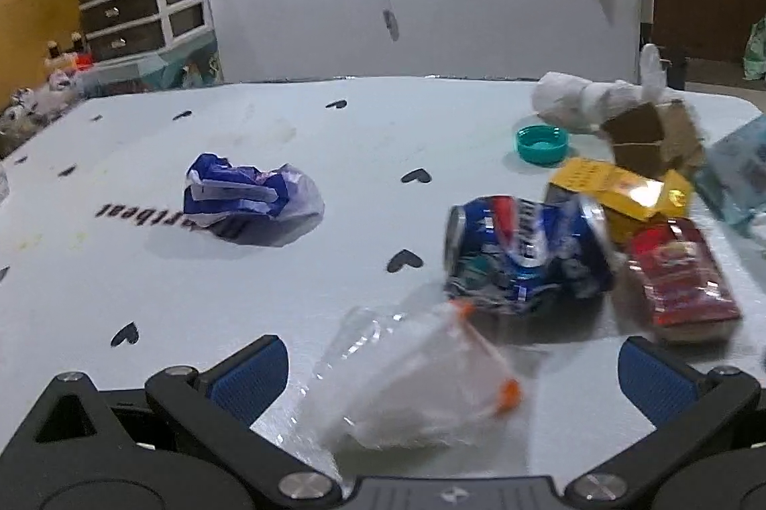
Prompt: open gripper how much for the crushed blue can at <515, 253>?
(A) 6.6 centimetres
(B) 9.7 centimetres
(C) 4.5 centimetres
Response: B

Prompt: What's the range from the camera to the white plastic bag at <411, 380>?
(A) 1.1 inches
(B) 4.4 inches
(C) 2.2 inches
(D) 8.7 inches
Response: D

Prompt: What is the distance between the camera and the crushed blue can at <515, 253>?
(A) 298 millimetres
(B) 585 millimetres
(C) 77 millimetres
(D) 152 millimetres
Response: A

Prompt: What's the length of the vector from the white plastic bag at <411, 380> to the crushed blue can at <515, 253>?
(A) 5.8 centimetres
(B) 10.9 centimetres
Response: B

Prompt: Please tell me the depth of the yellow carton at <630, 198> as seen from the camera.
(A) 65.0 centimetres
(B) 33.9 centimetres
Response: B

